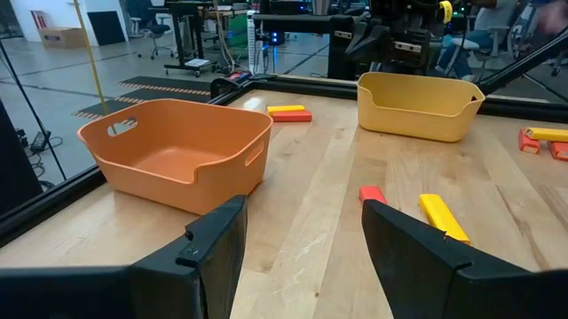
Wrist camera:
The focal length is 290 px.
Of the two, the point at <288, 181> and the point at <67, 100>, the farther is the point at <67, 100>.
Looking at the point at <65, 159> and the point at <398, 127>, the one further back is the point at <65, 159>.
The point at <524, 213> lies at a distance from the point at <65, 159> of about 2611 millimeters.
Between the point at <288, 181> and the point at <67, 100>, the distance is 3777 millimeters.
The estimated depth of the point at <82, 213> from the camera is 318 millimeters.
